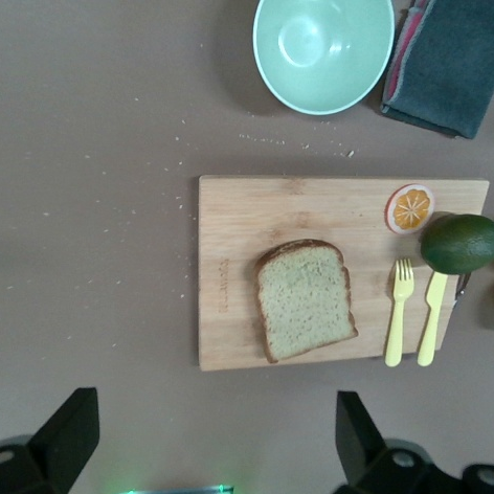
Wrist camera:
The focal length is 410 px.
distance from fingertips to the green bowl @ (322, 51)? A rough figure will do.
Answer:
roughly 33 cm
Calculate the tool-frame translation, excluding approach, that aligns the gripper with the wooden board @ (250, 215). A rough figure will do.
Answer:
2 cm to the right / 7 cm up
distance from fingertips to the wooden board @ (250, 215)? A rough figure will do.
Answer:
roughly 28 cm
